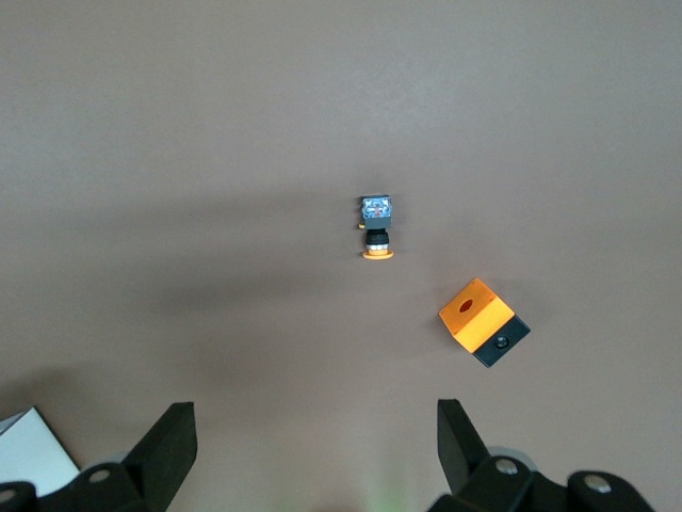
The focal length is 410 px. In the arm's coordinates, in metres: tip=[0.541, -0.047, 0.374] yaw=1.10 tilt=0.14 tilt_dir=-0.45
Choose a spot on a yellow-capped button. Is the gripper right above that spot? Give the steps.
Yellow-capped button: at (375, 226)
Where the gripper would land: (330, 230)
Error right in the image ≈ 0.056 m
Error up in the image ≈ 0.009 m
Image right, in the arm's axes = (cos(yaw), sin(yaw)) = (cos(1.10), sin(1.10)) = (0.454, 0.891)
Image up, in the arm's axes = (-sin(yaw), cos(yaw)) = (-0.891, 0.454)
Move = error right · image right + error up · image up = 0.056 · (0.454, 0.891) + 0.009 · (-0.891, 0.454) = (0.017, 0.054) m
Goal = tip + move = (0.541, -0.047) + (0.017, 0.054) = (0.558, 0.007) m
Length of the move = √(0.017² + 0.054²) = 0.057 m
Lined up (within 0.02 m)? 0.057 ≥ 0.02, so no
